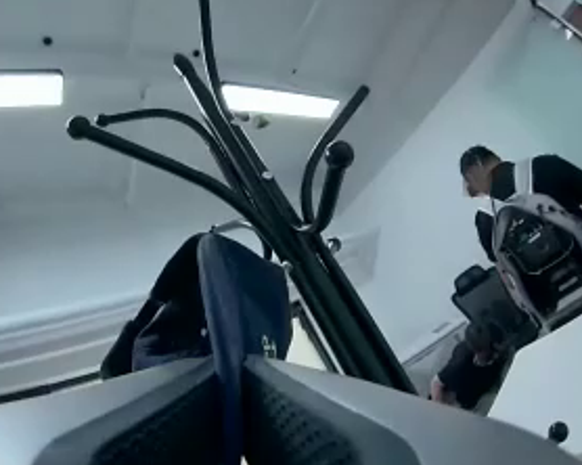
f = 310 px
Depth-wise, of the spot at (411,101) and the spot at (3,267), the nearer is the spot at (3,267).
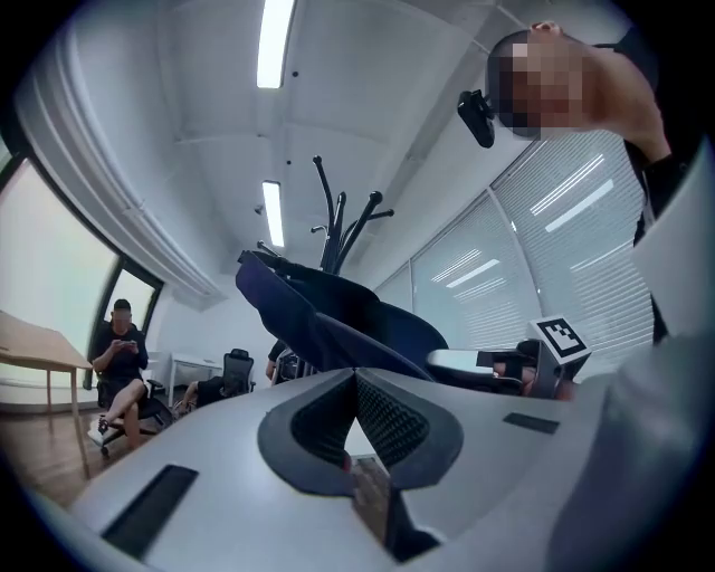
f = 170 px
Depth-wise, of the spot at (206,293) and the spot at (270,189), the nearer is the spot at (270,189).
